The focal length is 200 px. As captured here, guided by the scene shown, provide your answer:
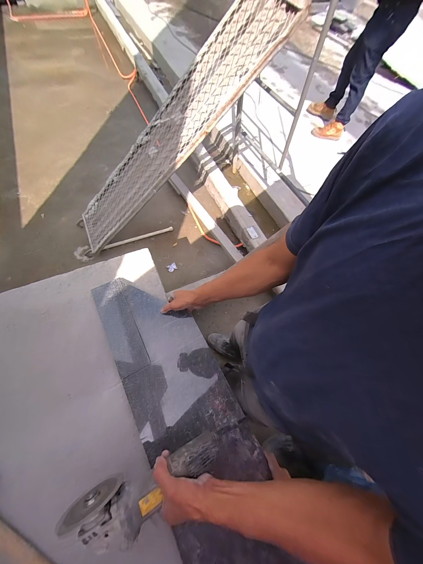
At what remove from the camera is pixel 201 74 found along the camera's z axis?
1.049 m

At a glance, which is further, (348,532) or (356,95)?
(356,95)

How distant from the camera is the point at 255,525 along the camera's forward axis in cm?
33.6

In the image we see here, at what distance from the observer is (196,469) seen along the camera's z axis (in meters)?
0.420

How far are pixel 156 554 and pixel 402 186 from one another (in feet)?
2.786

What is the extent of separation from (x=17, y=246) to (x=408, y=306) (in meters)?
2.225

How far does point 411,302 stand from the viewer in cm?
15.1

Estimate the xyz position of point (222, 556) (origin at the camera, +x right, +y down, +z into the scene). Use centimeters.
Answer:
(2.0, 59.2, 47.5)

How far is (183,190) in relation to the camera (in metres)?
1.688

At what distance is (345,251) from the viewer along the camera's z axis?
8.09 inches

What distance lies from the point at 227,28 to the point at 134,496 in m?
1.786

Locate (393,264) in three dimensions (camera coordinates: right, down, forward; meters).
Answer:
(0.138, -0.015, 0.159)

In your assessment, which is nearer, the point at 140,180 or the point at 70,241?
the point at 140,180

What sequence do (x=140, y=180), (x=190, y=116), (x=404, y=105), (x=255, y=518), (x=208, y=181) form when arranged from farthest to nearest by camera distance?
(x=208, y=181)
(x=140, y=180)
(x=190, y=116)
(x=255, y=518)
(x=404, y=105)

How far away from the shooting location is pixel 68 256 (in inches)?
64.49

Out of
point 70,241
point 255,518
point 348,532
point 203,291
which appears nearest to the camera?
point 348,532

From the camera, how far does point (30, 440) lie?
49.6 cm

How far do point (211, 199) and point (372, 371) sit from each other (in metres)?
1.999

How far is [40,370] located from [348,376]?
737 millimetres

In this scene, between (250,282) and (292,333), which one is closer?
(292,333)

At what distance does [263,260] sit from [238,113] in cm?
183.7

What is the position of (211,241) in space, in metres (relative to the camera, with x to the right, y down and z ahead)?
(-0.017, -0.366, 1.725)

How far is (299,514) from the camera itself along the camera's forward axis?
319 millimetres
